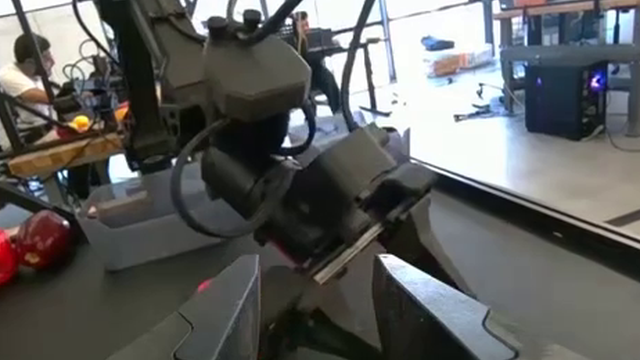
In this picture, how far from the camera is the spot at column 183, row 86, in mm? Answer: About 324 millimetres.
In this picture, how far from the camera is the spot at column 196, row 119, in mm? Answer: About 323 millimetres.
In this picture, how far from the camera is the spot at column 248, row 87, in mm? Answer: About 249 millimetres.
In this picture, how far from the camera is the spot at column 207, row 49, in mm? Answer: About 262 millimetres.
